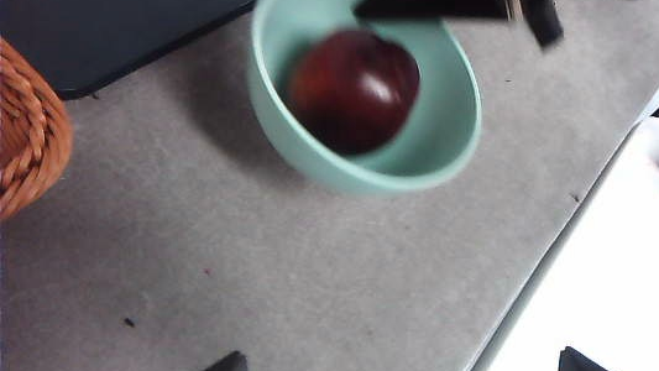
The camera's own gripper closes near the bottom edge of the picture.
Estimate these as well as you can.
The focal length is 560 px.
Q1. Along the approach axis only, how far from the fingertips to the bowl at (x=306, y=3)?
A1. 22.0 cm

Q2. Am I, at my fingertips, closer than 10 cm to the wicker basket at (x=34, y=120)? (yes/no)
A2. no

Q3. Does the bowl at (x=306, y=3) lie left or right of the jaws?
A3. left

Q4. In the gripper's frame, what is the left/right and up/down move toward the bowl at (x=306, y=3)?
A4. left: 5.4 cm / up: 7.9 cm

